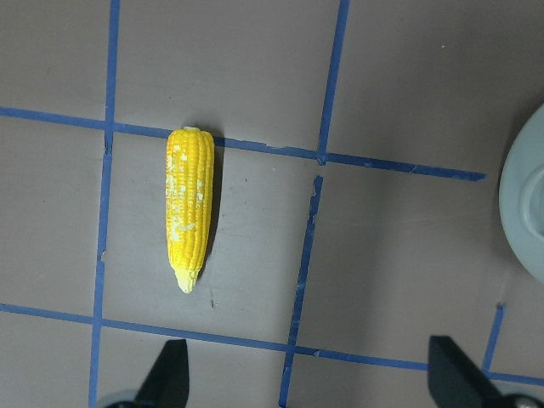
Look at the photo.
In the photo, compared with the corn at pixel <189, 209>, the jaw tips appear lower.
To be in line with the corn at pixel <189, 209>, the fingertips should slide 10.2 centimetres to the left.
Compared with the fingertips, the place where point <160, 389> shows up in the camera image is lower.
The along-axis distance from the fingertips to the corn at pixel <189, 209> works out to 24.9 centimetres.
